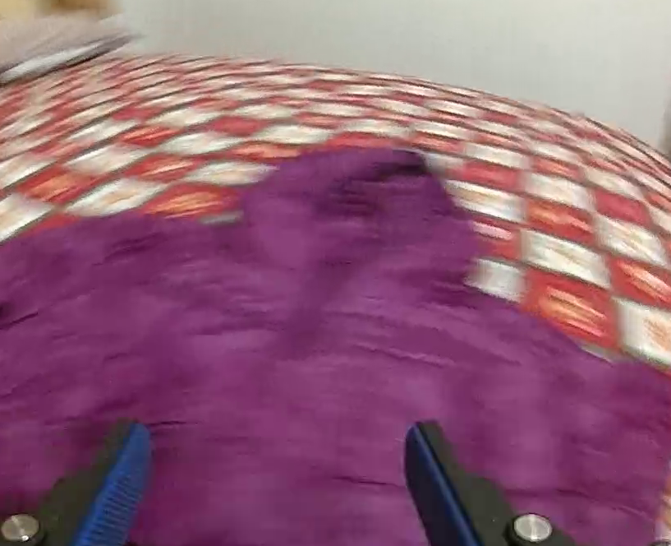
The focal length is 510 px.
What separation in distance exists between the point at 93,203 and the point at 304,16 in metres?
1.76

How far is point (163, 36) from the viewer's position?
209.3cm

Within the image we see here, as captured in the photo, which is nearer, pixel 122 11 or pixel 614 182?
pixel 614 182

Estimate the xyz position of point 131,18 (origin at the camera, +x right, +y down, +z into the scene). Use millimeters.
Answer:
(-925, -1232, 2046)

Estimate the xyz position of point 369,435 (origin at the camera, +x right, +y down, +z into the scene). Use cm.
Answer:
(1.9, 8.7, 26.3)

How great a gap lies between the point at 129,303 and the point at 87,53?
131.7 centimetres

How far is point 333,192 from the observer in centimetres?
47.1

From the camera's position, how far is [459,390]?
0.29 m

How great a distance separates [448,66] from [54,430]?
2025mm

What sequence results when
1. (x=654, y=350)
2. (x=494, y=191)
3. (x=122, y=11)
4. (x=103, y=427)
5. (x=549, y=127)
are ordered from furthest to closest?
(x=122, y=11) > (x=549, y=127) > (x=494, y=191) > (x=654, y=350) > (x=103, y=427)

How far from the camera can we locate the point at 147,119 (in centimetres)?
76.2

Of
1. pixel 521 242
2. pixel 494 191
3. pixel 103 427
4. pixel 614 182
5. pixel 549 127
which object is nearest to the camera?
pixel 103 427

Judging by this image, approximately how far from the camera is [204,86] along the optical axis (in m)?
0.97

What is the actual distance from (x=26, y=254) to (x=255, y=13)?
1.95 metres

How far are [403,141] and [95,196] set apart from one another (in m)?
0.45

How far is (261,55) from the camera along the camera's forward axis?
6.769ft

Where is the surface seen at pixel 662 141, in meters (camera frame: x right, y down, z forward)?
(1.444, -0.582, 1.821)

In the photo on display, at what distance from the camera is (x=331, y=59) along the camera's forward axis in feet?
6.61

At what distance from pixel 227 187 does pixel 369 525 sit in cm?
43.0

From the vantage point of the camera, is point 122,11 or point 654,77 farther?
point 122,11

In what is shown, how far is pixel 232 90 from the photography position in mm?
960

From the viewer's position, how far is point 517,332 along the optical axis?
34.2cm

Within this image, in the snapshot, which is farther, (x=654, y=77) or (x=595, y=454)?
(x=654, y=77)
